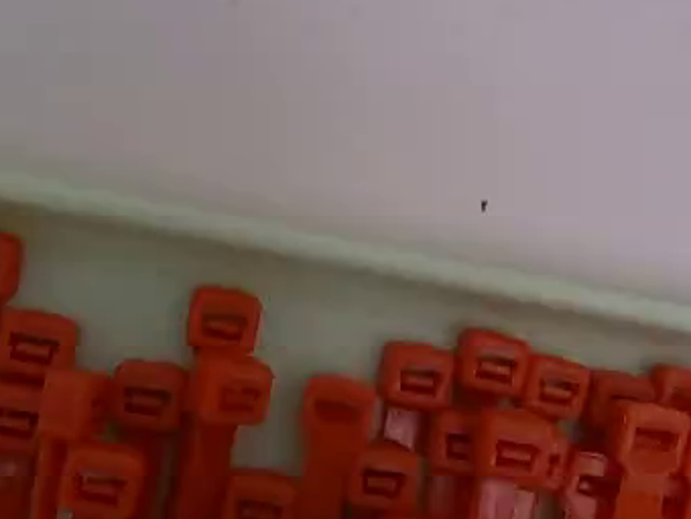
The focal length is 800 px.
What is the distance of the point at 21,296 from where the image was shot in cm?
10.2

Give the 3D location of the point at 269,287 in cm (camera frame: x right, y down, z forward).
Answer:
(-1.0, 0.4, 10.8)

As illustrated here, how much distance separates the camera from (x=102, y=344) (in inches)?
4.07

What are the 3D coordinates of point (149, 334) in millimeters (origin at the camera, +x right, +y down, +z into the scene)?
(-26, 10, 105)

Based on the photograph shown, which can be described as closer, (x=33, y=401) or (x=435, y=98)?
(x=33, y=401)

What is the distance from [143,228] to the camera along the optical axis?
104mm

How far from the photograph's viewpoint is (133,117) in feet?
0.360

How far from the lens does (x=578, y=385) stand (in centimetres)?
11.0

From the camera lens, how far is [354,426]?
0.344 feet

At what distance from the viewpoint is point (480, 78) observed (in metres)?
0.120

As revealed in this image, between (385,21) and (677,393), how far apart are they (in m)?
0.068

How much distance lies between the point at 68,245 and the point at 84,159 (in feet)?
0.041

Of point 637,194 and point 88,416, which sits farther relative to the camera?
point 637,194

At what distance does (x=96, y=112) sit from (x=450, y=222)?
0.052 m

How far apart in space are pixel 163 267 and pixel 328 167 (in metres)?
0.027

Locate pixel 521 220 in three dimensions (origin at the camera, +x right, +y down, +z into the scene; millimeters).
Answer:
(26, -6, 118)

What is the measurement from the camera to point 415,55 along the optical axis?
0.118m

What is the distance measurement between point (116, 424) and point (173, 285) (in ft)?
0.063

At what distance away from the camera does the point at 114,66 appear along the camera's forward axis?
11.0cm
